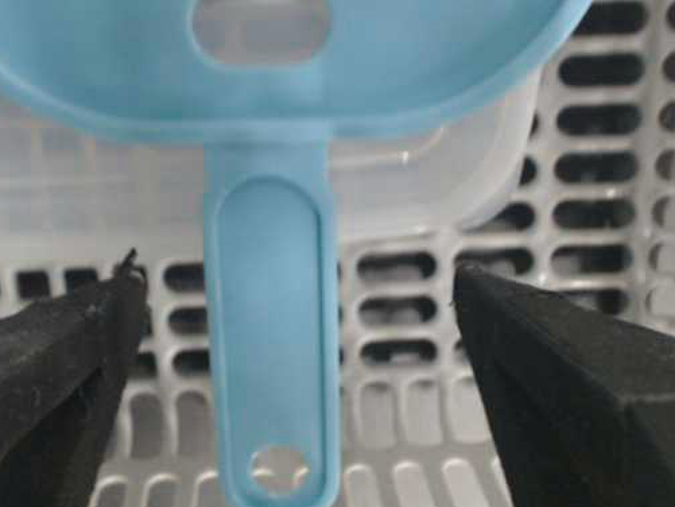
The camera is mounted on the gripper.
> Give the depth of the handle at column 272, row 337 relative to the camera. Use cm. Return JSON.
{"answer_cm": 16.9}
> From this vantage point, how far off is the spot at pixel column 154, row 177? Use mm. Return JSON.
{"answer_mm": 167}
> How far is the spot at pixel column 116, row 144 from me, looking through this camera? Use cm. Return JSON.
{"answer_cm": 16.5}
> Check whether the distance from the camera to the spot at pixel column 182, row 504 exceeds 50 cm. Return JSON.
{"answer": false}
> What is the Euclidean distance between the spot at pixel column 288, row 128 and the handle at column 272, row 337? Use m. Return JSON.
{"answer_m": 0.042}
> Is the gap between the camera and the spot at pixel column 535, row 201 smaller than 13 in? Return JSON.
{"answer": true}
